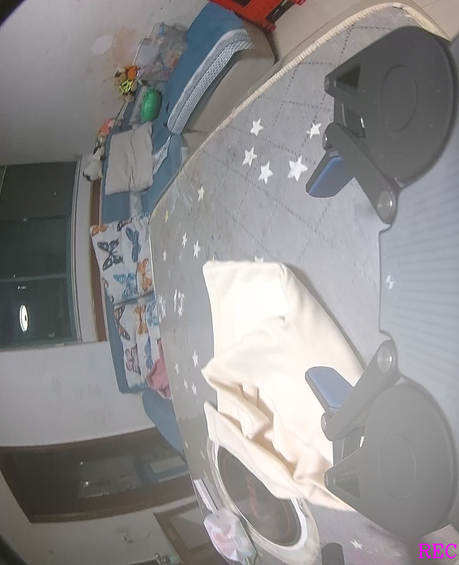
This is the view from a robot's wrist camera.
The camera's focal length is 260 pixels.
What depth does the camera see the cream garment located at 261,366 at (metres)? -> The cream garment located at 261,366 sits about 0.25 m away.
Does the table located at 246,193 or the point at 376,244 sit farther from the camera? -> That's the table located at 246,193.
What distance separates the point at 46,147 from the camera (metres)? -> Roughly 1.93 m.
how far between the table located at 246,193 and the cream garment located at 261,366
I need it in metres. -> About 0.19 m, straight-line.
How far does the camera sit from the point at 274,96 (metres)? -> 0.23 m from the camera.
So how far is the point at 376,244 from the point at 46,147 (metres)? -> That's roughly 3.17 m.
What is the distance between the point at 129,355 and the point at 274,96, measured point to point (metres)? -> Around 1.81 m, point to point.
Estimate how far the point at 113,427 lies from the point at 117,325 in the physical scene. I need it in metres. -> I'd say 0.87 m.
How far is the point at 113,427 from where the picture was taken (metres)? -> It's about 1.68 m away.
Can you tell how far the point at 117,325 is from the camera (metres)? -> I'd say 1.70 m.
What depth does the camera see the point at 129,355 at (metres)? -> 1.67 m, roughly.
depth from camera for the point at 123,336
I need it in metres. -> The point at 123,336 sits about 1.69 m away.
